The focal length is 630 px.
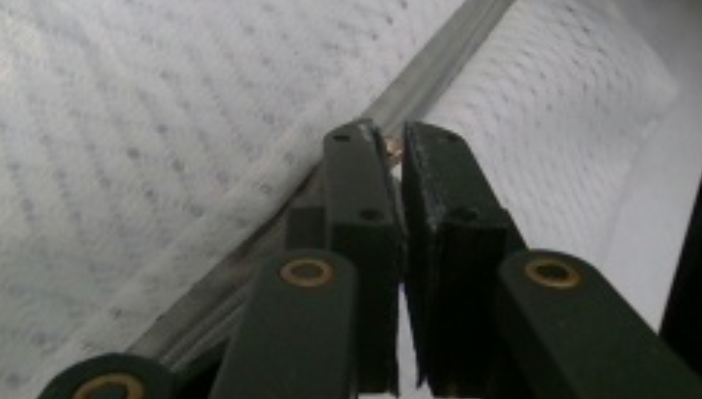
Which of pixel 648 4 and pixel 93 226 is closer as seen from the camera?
pixel 93 226

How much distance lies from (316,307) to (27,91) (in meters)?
0.072

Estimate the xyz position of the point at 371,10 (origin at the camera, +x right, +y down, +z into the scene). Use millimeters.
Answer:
(5, -47, 155)

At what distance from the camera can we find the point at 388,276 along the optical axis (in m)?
0.083

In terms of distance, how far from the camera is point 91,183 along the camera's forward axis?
111 millimetres

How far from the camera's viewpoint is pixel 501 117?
6.94 inches

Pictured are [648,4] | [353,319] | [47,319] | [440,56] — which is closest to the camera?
[353,319]

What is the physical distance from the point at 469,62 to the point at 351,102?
45 mm

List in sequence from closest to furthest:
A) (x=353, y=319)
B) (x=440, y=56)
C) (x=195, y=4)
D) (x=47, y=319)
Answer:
(x=353, y=319)
(x=47, y=319)
(x=195, y=4)
(x=440, y=56)

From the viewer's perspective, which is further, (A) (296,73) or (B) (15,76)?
(A) (296,73)

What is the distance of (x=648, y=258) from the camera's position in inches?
8.58

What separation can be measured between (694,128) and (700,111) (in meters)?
0.010

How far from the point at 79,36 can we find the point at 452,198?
0.246ft

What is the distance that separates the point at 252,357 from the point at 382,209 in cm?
3.1

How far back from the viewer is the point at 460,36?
173 mm

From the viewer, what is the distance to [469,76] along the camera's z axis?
0.172 m

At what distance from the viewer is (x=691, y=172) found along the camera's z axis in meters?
0.243

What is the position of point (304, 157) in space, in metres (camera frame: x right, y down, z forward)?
(-0.010, -0.009, 0.139)

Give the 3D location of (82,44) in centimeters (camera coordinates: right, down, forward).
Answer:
(-5.0, -2.8, 11.2)

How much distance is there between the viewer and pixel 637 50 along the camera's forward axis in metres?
0.211

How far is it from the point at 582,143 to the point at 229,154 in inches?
4.71

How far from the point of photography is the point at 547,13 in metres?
0.194

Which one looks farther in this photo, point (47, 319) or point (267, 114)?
point (267, 114)
